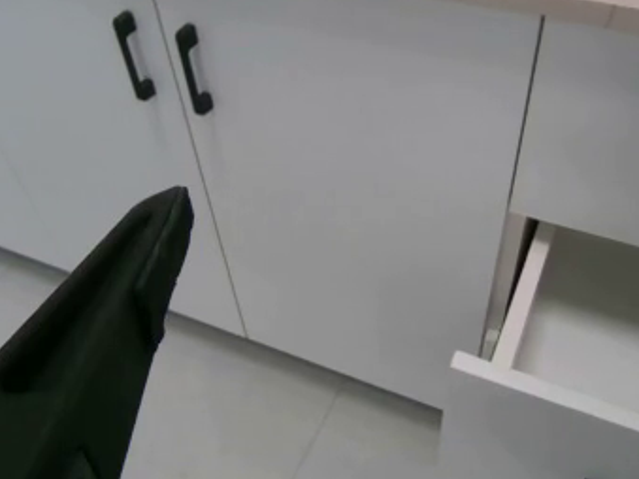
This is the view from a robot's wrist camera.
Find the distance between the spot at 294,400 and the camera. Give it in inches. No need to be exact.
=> 40 inches
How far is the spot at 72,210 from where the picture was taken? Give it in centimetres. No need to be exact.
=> 97 centimetres
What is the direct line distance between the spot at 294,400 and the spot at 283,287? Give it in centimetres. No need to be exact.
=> 25 centimetres
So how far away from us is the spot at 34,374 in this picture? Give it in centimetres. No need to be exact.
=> 9 centimetres
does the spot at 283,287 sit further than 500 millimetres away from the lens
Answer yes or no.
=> yes
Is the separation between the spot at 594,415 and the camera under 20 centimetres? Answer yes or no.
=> no
